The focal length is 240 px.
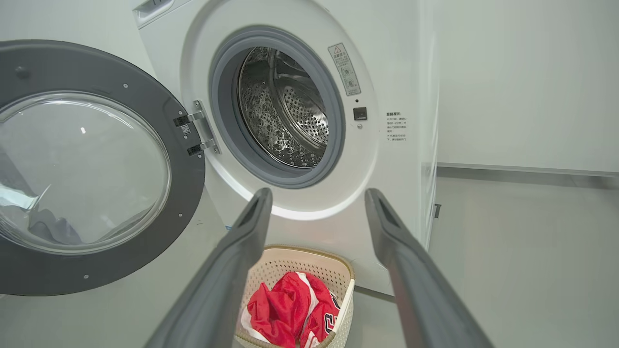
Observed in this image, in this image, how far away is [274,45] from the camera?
39.0cm

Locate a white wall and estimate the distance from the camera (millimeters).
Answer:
(527, 82), 696 millimeters

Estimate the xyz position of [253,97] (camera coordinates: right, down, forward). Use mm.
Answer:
(-132, -231, 576)

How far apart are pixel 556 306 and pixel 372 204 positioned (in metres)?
0.678

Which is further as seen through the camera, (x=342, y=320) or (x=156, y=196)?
(x=156, y=196)

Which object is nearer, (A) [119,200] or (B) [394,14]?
(B) [394,14]

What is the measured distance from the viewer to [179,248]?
0.938 meters

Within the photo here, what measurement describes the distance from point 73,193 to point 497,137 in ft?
3.803

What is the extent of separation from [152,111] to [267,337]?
0.503 m

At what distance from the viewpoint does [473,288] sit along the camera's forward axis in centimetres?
56.1

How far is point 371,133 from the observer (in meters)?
0.387

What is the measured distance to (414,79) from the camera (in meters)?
0.311

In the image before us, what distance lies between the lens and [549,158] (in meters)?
0.763

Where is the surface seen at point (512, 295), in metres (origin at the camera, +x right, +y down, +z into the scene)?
(0.472, 0.236, 0.523)

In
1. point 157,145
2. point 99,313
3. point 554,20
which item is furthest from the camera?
point 99,313

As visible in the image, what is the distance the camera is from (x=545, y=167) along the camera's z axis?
0.780 m

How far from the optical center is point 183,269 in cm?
82.3

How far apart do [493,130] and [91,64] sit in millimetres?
1095
